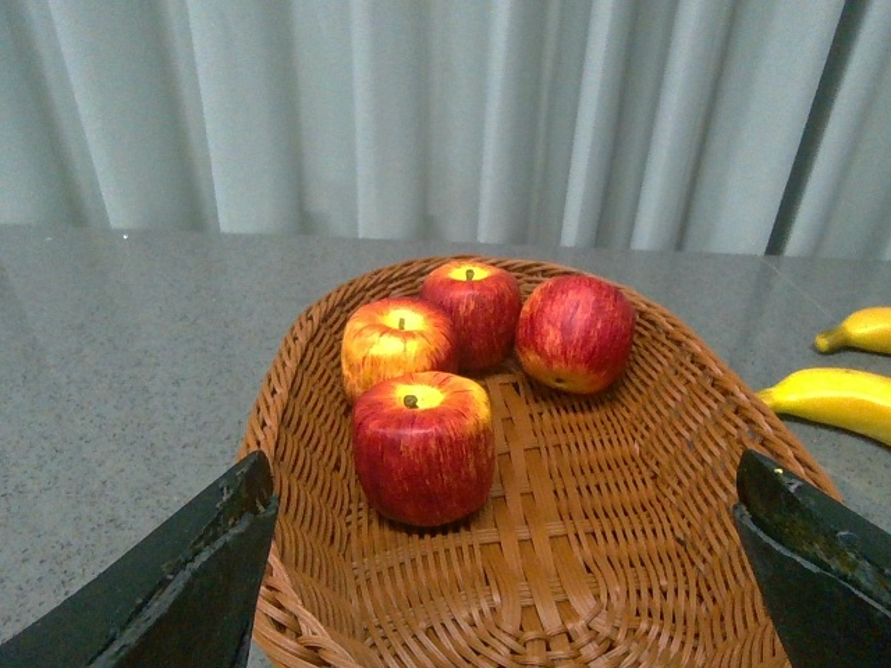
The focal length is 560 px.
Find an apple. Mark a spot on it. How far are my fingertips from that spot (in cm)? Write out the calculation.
Where the fingertips would meet: at (493, 459), depth ~ 10.2 cm
Apple: at (422, 425), depth ~ 23.6 cm
Forward = object depth - fingertip depth = 23.6 - 10.2 = 13.4 cm
Right of the fingertips ~ -1.8 cm
Down from the fingertips ~ 1.4 cm
Straight-line distance = sqrt(forward**2 + right**2 + down**2) = sqrt(13.4**2 + (-1.8)**2 + 1.4**2) = 13.6 cm
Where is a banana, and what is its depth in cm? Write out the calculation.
Pixel: (849, 400)
Edges: (823, 423), (838, 369)
Apparent span = sqrt((838 - 823)**2 + (423 - 369)**2) = 56 px
Physical span ~ 3.6 cm
Depth = focal length * physical span / apparent span = 560 * 3.6 / 56 = 36.0 cm
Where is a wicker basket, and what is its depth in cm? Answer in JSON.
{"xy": [602, 557], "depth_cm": 25.2}
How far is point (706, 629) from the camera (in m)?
0.22
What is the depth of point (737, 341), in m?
0.46
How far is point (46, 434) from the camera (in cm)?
33.3
